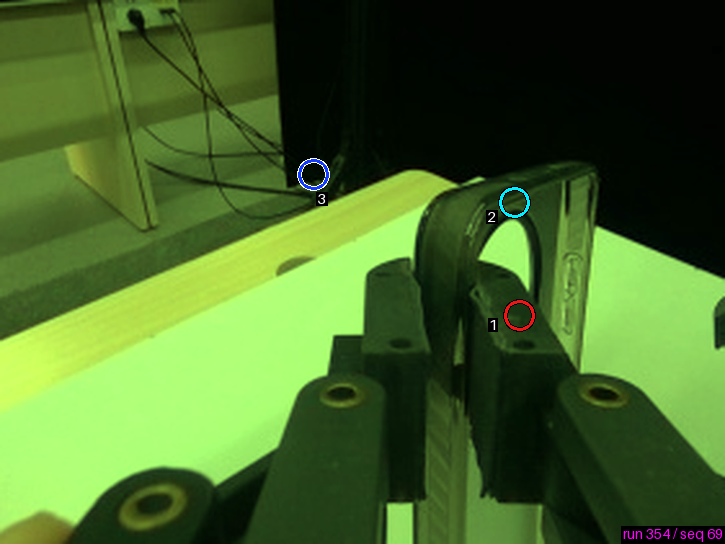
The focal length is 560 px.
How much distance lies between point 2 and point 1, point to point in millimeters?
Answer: 39mm
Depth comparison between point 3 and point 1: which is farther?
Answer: point 3
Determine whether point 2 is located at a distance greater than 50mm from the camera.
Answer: yep
